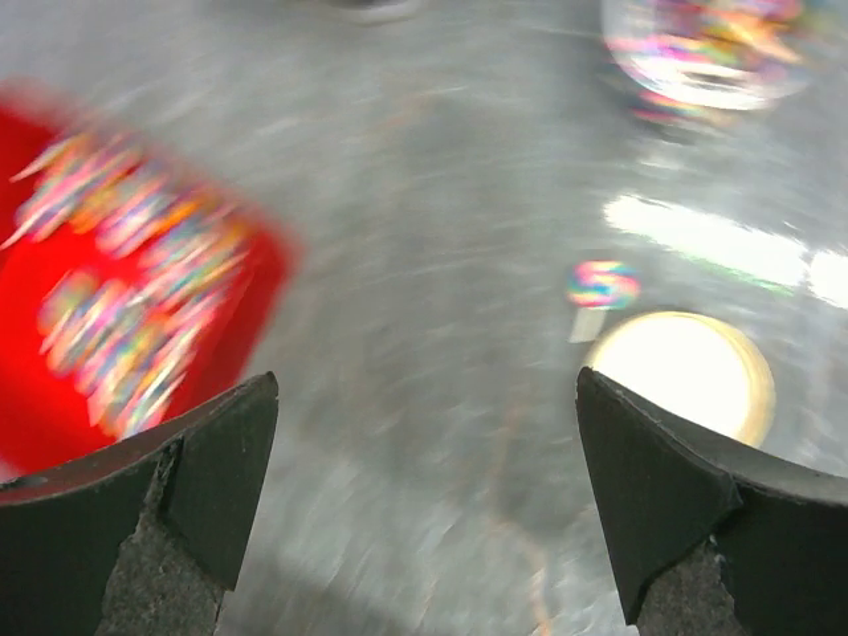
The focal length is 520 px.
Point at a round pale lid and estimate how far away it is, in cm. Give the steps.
Pixel: (683, 378)
Endpoints: (612, 329), (775, 402)
Apparent size = √((775 - 612)² + (402 - 329)²) = 179 px
Actual size ≈ 8.8 cm
Depth = focal length × actual size / apparent size = 520 × 8.8 / 179 = 25.6 cm
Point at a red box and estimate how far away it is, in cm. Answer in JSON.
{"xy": [126, 284], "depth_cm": 32.2}
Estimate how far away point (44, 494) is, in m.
0.066
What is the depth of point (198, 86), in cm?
31.5
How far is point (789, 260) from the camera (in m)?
0.258
